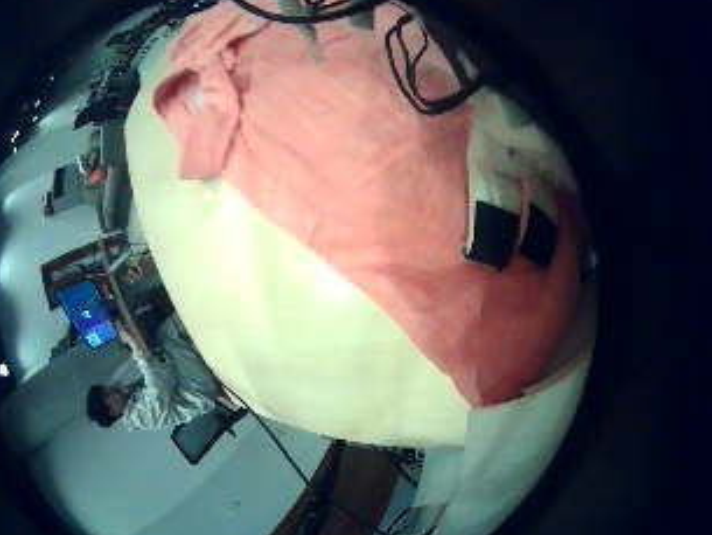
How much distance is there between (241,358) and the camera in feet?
0.57

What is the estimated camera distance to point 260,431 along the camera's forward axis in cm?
106.5

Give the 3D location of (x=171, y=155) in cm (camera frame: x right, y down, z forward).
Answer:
(-19.2, -15.1, 10.9)

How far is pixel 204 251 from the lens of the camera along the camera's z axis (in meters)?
0.14

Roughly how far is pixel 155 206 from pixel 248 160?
21.8 centimetres

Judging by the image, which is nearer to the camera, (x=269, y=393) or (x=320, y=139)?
(x=320, y=139)

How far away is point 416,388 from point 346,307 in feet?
0.31

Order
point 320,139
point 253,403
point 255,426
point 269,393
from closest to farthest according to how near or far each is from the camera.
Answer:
1. point 320,139
2. point 269,393
3. point 253,403
4. point 255,426

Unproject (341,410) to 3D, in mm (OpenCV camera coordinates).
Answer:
(-2, 153, 157)

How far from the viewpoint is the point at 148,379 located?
29.4cm

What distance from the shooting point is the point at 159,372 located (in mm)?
373

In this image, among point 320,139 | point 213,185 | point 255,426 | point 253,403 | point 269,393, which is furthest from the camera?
point 255,426

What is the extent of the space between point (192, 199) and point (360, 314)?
0.643ft

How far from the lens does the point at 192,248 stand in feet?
0.46

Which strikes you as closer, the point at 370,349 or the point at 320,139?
the point at 320,139

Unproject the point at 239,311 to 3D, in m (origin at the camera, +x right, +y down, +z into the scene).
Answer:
(-0.119, 0.045, 0.149)

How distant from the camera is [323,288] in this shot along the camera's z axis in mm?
122

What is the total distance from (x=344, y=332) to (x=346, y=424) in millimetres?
138

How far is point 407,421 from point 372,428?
0.04 metres

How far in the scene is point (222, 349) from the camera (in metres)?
0.18

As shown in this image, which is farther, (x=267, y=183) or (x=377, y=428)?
(x=377, y=428)

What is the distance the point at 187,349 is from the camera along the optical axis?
591 mm

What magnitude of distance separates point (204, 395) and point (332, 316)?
3.655 feet
